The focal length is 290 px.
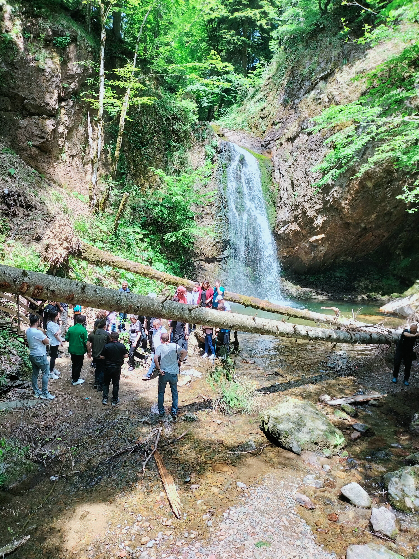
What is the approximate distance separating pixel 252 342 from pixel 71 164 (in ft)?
34.4

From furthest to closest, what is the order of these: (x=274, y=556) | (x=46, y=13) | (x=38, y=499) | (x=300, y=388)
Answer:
(x=46, y=13)
(x=300, y=388)
(x=38, y=499)
(x=274, y=556)

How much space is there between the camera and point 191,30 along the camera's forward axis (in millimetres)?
21516

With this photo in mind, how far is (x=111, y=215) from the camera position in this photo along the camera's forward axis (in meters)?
12.9

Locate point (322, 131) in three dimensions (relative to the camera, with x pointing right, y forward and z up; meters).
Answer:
(5.77, 14.64, 7.56)

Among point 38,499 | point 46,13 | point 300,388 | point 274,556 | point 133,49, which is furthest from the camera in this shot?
point 133,49

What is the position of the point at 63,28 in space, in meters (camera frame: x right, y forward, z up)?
(-5.76, 11.32, 9.90)

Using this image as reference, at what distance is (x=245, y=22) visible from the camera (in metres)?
22.9

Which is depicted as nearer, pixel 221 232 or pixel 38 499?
pixel 38 499

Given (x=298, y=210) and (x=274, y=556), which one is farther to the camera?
(x=298, y=210)

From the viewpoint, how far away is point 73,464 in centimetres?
384

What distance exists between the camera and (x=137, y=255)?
12789 millimetres

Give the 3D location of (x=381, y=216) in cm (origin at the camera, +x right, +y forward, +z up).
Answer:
(874, 1461, 320)

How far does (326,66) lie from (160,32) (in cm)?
923

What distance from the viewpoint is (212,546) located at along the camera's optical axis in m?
2.78

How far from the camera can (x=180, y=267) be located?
49.6 ft

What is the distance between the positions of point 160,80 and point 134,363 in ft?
53.1

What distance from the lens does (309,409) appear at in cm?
482

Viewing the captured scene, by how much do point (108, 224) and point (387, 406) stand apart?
11.3m

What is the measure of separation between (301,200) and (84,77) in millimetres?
11663

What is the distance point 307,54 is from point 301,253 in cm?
1210

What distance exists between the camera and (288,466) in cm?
397

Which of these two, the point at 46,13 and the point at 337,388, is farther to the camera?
the point at 46,13
